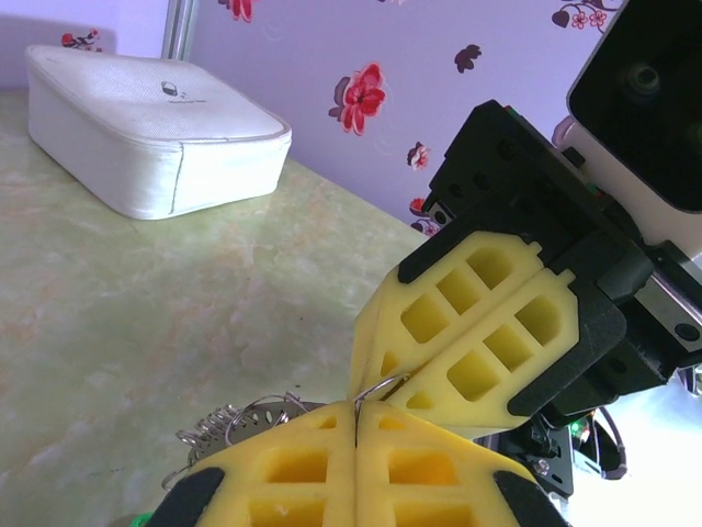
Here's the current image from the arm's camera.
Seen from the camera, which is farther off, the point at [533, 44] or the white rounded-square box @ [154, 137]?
The point at [533, 44].
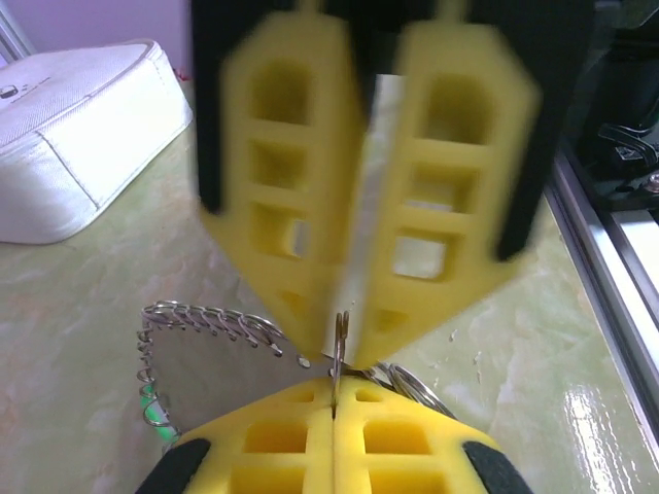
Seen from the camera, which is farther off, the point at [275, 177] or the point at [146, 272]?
The point at [146, 272].
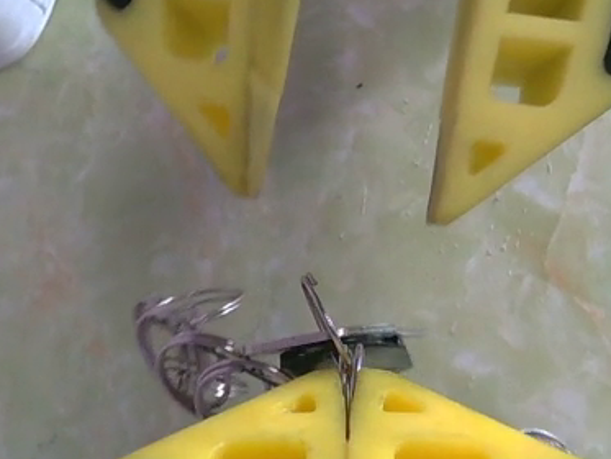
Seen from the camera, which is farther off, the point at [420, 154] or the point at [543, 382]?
The point at [420, 154].
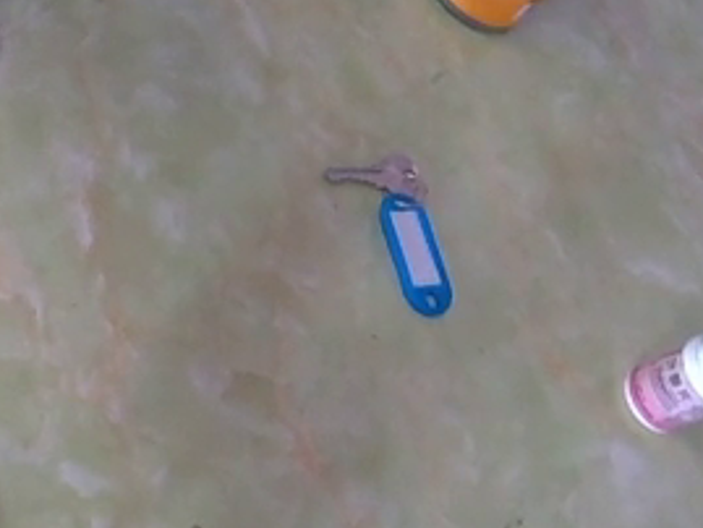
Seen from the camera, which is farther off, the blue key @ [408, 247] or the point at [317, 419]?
The blue key @ [408, 247].
